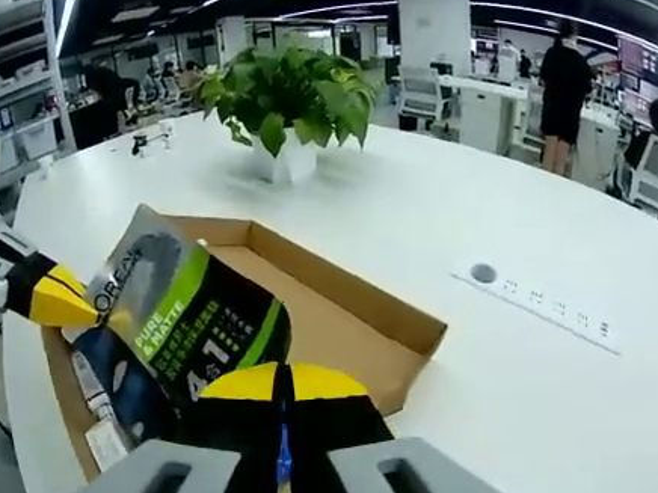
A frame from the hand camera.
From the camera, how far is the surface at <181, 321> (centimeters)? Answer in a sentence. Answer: The distance between the lens and the surface at <181, 321> is 14.9 centimeters.
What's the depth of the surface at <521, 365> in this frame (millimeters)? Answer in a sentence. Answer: In camera coordinates, the surface at <521, 365> has a depth of 289 millimeters.
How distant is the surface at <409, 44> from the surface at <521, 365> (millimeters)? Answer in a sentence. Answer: The distance separating the surface at <521, 365> and the surface at <409, 44> is roughly 5726 millimeters.
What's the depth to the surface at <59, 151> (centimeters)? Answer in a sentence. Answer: The camera sees the surface at <59, 151> at a depth of 144.4 centimeters.
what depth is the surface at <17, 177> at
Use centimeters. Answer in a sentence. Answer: From the viewpoint of this photo, the surface at <17, 177> is 127.8 centimeters away.
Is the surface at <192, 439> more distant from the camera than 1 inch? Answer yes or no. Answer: Yes.
